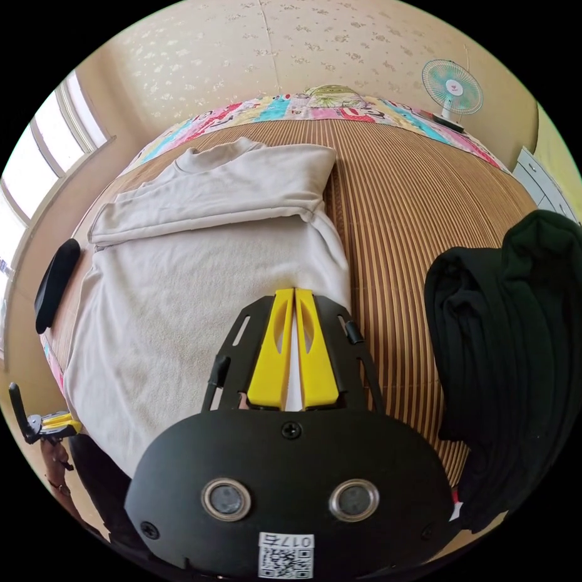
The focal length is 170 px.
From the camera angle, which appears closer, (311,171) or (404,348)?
(404,348)

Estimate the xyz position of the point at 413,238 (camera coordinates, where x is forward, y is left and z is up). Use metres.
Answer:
(0.208, -0.175, 0.075)

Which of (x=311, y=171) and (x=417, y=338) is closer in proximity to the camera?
(x=417, y=338)

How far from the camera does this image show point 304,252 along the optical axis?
8.03 inches

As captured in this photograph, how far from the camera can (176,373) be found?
161mm

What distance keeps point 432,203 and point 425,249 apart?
0.13 metres

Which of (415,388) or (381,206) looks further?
(381,206)

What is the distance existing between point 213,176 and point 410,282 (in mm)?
375

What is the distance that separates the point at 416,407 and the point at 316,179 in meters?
0.32

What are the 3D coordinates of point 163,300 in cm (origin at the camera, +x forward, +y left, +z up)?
(20.2, 17.5, -1.2)

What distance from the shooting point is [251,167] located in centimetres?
27.1

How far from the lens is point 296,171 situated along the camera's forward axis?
0.801ft

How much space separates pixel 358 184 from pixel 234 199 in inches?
8.56

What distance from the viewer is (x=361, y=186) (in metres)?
0.27

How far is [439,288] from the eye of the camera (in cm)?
15.0

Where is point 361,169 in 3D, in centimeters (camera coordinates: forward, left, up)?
(29.6, -14.6, 25.2)

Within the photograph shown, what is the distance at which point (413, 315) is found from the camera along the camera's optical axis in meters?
0.17

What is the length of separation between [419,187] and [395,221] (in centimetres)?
14.9

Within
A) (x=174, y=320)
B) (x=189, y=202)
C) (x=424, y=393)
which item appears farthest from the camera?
(x=189, y=202)

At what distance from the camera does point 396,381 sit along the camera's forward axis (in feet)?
0.47

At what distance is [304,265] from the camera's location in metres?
0.20

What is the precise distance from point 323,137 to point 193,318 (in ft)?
1.86

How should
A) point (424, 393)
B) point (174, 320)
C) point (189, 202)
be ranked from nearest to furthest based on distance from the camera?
point (424, 393) < point (174, 320) < point (189, 202)
